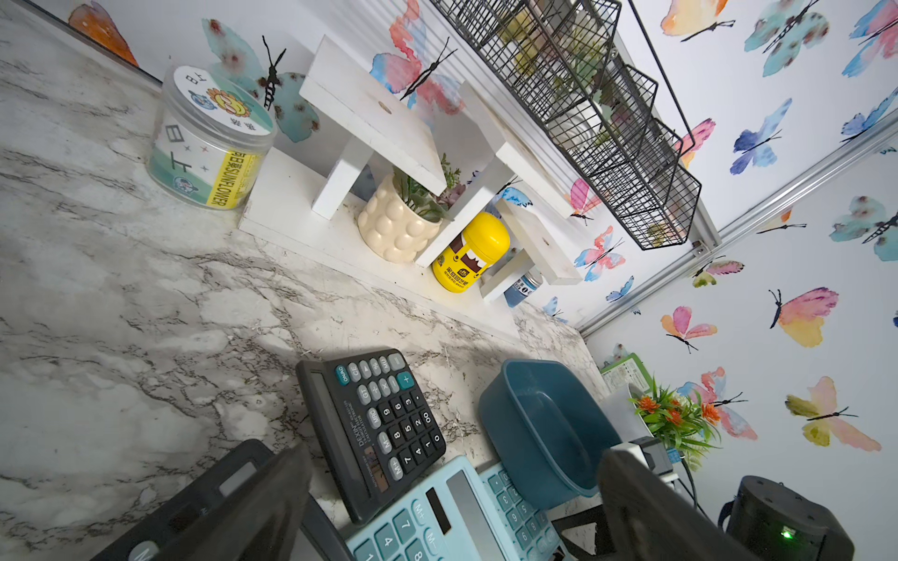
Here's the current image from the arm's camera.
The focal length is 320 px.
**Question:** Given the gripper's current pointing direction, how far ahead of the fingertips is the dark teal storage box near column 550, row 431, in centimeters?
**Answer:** 27.6 centimeters.

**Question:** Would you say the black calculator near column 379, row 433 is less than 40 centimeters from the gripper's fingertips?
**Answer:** Yes.

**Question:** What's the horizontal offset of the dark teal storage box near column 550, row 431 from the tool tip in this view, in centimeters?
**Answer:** 15.0 centimeters right.

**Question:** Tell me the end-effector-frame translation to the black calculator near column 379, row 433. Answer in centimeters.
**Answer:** 6.4 centimeters left; 14.3 centimeters down; 12.8 centimeters forward.

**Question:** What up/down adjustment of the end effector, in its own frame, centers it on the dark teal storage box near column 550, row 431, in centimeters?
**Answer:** 31.8 centimeters down.

